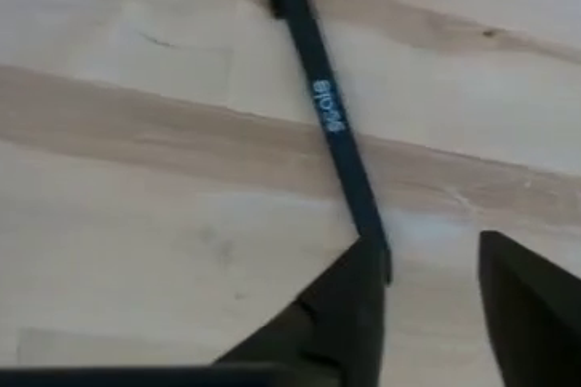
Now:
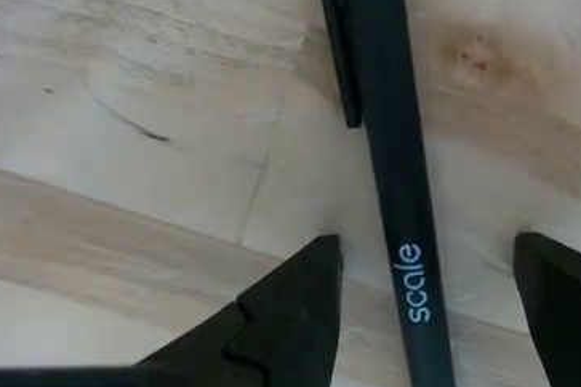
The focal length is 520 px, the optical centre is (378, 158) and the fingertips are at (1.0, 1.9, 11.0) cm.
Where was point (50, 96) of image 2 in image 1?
[99, 28]
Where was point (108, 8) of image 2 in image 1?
out of view
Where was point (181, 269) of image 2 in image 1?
[191, 130]
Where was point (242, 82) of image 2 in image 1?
[210, 2]
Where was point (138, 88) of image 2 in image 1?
[151, 15]
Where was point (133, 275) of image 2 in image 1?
[162, 140]
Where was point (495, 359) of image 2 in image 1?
[390, 163]
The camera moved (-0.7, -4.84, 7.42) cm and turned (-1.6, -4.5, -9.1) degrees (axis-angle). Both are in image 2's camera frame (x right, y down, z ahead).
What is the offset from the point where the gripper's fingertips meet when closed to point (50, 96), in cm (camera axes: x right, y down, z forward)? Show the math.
In image 1: (99, 28)
Lens distortion: small
With the camera's turn undone = (99, 28) rotated by (1.6, 4.5, 9.1) degrees = (171, -21)
Shift in x = 171 − 50 = 121 px
Pixels from centre = 171 − 378 = -207 px
Depth = (focal length × move right − pixels from centre × move ahead) ÷ shift = (520 × (-0.7) − (-207) × 7.42) ÷ 121 = (-364 − (-1535.94)) ÷ 121 = 1171.94 ÷ 121 = 9.7 cm
Right of the camera = (x − centre x) × depth ÷ focal length = (50 − 378) × 9.7 ÷ 520 = -6.1 cm
Down from the camera = (y − centre y) × depth ÷ focal length = (96 − 158) × 9.7 ÷ 520 = -1.2 cm
From the fingertips = (right, down, depth) − fingertips = (-6.1, -1.2, 9.7) − (1.0, 1.9, 11.0) = (-7.1, -3.1, -1.3) cm
Would closing now pinch that exact spot? no
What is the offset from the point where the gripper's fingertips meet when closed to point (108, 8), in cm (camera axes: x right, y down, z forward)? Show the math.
In image 1: out of view, so can't triangulate
Estimated depth ≈ 9.3 cm
Right of the camera = (x − centre x) × depth ÷ focal length = (108 − 378) × 9.3 ÷ 520 = -4.8 cm
Down from the camera = (y − centre y) × depth ÷ focal length = (8 − 158) × 9.3 ÷ 520 = -2.7 cm
From the fingertips = (right, down, depth) − fingertips = (-4.8, -2.7, 9.3) − (1.0, 1.9, 11.0) = (-5.8, -4.6, -1.7) cm
Would closing now pinch that exact spot? no
